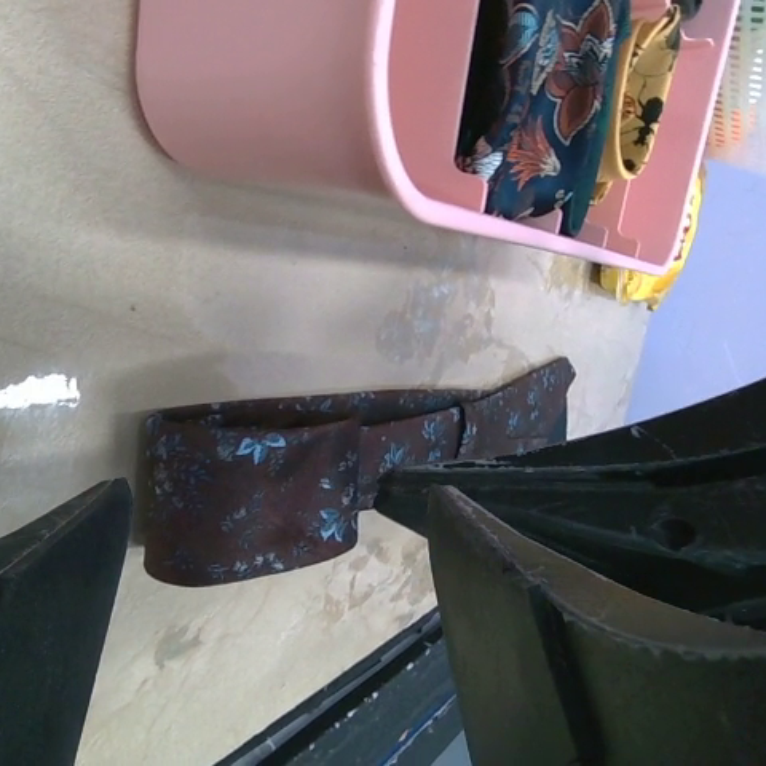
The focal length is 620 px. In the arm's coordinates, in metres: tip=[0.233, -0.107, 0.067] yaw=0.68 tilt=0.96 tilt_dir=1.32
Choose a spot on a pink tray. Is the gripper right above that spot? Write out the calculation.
Pink tray: pixel (337, 94)
Going straight down, the gripper lands at: (179, 449)
Error right in the picture ~ 0.000 m
Error up in the picture ~ 0.085 m
Picture right, in the arm's axes = (cos(yaw), sin(yaw)) = (cos(0.68), sin(0.68)) = (0.778, 0.629)
Picture up, in the arm's axes = (-sin(yaw), cos(yaw)) = (-0.629, 0.778)
Move = error right * picture right + error up * picture up = 0.000 * (0.778, 0.629) + 0.085 * (-0.629, 0.778) = (-0.053, 0.066) m
Goal = tip + move = (0.233, -0.107) + (-0.053, 0.066) = (0.180, -0.041) m
Length of the move = sqrt((-0.053)**2 + 0.066**2) = 0.085 m
Lined up (within 0.02 m)? 0.085 >= 0.02, so no
